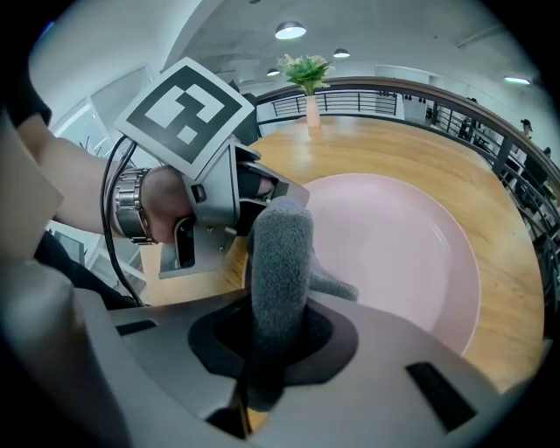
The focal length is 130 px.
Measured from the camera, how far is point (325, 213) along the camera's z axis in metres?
0.174

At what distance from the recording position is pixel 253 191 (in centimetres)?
11.1

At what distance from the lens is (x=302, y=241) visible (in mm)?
69

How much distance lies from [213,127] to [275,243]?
0.247ft

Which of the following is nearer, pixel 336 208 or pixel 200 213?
pixel 200 213

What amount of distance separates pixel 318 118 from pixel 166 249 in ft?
2.127

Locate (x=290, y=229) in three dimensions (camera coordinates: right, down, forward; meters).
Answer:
(0.005, 0.005, 0.069)

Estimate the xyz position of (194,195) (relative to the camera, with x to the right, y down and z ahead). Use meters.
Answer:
(-0.050, -0.015, 0.068)

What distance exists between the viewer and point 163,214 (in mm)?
77

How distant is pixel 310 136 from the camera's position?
0.407 meters

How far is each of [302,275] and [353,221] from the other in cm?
12.9

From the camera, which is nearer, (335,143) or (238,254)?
(238,254)

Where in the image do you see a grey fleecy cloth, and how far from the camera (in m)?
[281, 255], 0.067 m

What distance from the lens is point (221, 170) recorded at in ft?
0.237

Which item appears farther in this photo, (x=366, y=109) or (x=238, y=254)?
(x=366, y=109)

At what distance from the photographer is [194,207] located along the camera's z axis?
0.230 feet

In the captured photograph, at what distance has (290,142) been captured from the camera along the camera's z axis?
410 millimetres
